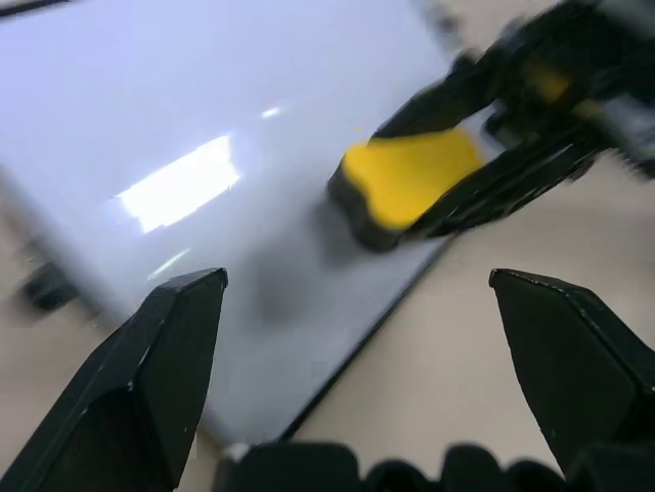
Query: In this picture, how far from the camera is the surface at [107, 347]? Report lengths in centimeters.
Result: Roughly 6.4 cm.
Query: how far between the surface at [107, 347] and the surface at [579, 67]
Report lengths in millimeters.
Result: Just about 148 mm.
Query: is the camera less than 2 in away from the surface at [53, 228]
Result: No.
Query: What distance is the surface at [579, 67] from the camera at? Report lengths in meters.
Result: That's 0.125 m.
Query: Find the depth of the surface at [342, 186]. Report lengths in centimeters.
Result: It's about 13.9 cm away.
